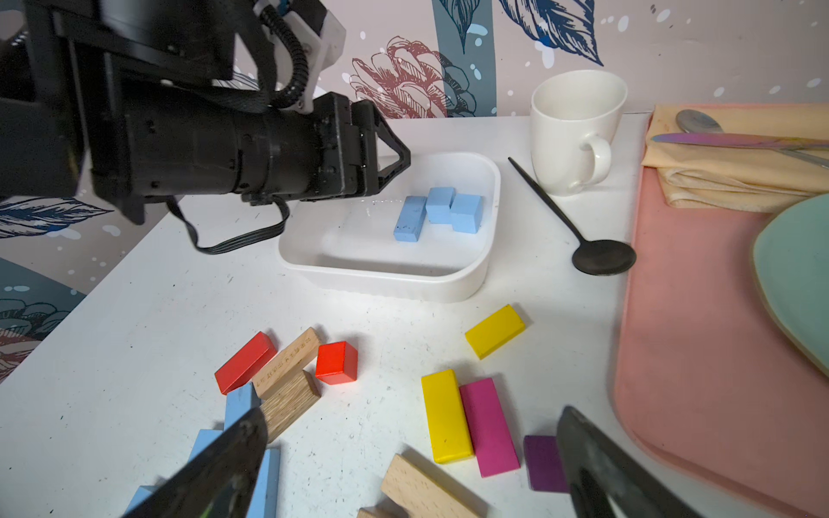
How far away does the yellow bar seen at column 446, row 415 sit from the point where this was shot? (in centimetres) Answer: 22.4 centimetres.
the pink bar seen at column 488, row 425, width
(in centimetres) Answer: 2.9 centimetres.
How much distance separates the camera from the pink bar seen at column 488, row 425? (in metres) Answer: 0.223 metres.
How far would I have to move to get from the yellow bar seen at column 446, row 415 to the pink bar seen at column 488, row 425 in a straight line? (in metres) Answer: 0.033 metres.
